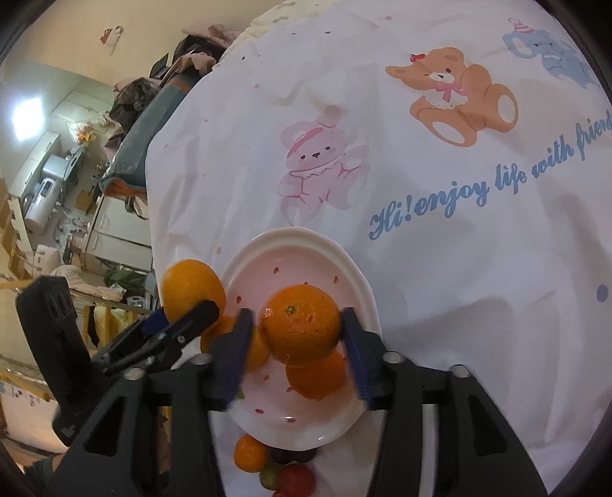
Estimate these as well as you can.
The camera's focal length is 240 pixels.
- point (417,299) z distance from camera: 13.3 cm.
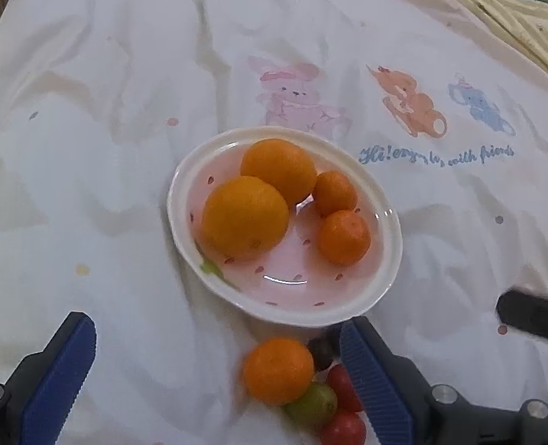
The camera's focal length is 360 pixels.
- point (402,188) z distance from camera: 35.7 cm.
